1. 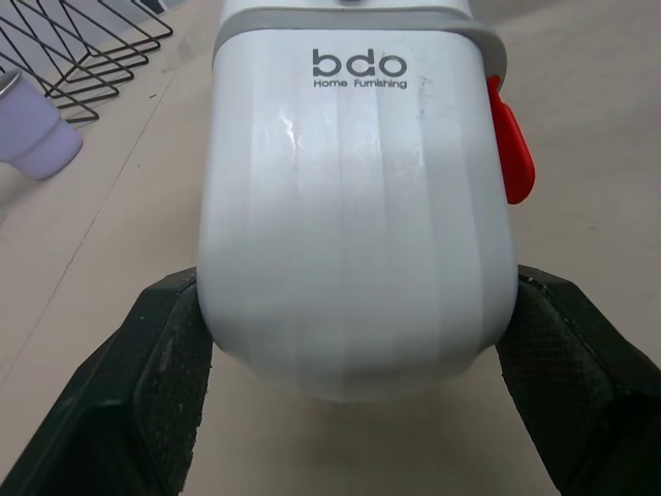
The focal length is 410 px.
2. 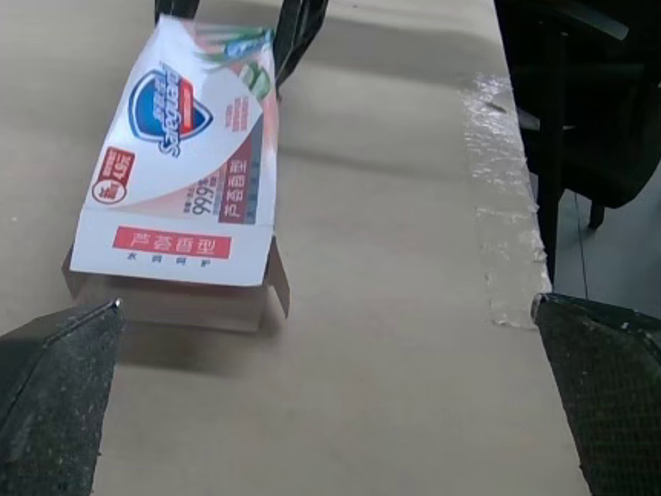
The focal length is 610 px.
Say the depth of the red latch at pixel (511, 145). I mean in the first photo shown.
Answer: 0.094 meters
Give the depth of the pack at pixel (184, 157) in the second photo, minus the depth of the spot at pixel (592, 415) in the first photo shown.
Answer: 0.141 meters
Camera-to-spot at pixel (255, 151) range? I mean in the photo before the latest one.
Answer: 0.077 meters
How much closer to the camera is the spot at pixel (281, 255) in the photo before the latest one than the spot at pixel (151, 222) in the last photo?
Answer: 0.105 meters
